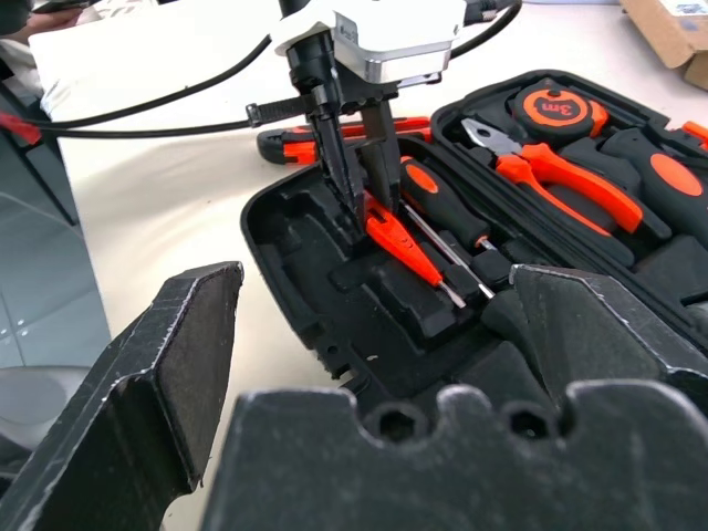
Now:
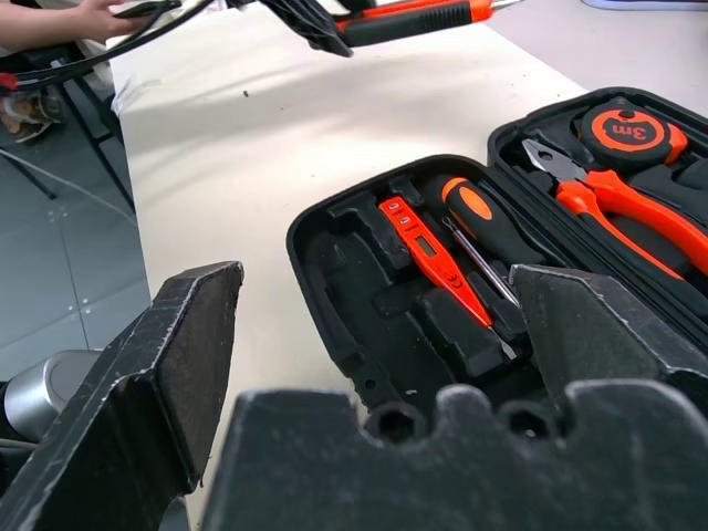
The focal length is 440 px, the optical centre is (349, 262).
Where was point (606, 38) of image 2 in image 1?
[531, 27]
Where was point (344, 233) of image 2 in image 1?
[297, 215]
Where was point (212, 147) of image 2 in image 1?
[157, 140]
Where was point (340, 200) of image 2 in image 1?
[291, 182]
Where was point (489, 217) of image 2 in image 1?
[435, 191]
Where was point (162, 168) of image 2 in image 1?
[104, 162]
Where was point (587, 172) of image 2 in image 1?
[522, 146]
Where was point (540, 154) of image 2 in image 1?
[479, 132]
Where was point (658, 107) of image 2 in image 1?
[581, 87]
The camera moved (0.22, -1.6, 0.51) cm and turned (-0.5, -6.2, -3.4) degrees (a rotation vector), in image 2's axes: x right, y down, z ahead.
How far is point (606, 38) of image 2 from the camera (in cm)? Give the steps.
In image 1: (531, 27)
Lens distortion: small
Without the rotation = (531, 27) rotated by (0.5, 6.2, 3.4) degrees = (606, 22)
Shift in y = 22 − 38 = -16 px
Pixels from centre = 22 − 262 = -240 px
Depth = (focal length × move down − pixels from centre × move ahead) / shift = (440 × (-1.6) − (-240) × 0.51) / (-16) = (-704 − (-122.4)) / (-16) = -581.6 / (-16) = 36.4 cm
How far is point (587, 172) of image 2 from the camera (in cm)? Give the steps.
In image 1: (522, 146)
Lens distortion: small
Without the rotation = (522, 146) rotated by (0.5, 6.2, 3.4) degrees = (587, 148)
Shift in y = 148 − 172 = -24 px
Pixels from centre = 148 − 262 = -114 px
Depth = (focal length × move down − pixels from centre × move ahead) / shift = (440 × (-1.6) − (-114) × 0.51) / (-24) = (-704 − (-58.14)) / (-24) = -645.86 / (-24) = 26.9 cm
